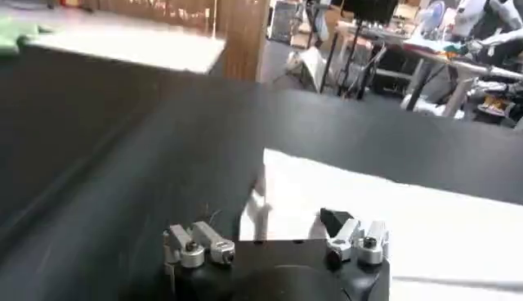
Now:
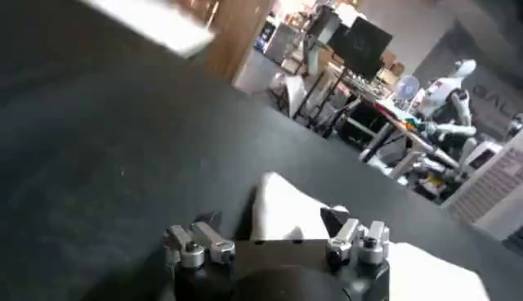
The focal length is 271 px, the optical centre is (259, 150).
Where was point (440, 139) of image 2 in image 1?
[489, 55]
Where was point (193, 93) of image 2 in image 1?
[233, 106]
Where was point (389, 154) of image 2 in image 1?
[434, 92]
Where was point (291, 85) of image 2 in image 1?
[308, 59]
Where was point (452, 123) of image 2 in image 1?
[498, 32]
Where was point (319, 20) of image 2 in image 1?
out of view
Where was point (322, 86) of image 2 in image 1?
[340, 48]
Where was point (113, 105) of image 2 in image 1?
[173, 144]
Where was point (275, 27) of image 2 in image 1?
[272, 8]
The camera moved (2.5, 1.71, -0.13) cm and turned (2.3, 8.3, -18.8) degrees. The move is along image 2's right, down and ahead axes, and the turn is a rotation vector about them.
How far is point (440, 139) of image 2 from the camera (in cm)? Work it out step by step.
In image 1: (489, 55)
Lens distortion: small
Without the rotation = (489, 55) rotated by (-2.3, -8.3, 18.8) degrees = (441, 140)
Disparity in x = 441 − 440 = 1 px, too small to triangulate
Estimated depth ≈ 276.4 cm
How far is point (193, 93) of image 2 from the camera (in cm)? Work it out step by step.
In image 1: (233, 106)
Lens distortion: small
Without the rotation = (233, 106) rotated by (-2.3, -8.3, 18.8) degrees = (208, 104)
Disparity in x = 208 − 193 = 15 px
Pixels from centre = 208 − 259 = -51 px
Depth = (focal length × move right − pixels from centre × move ahead) ÷ disparity = (271 × 2.5 − (-51) × (-0.13)) ÷ 15 = (677.5 − 6.63) ÷ 15 = 670.87 ÷ 15 = 44.7 cm
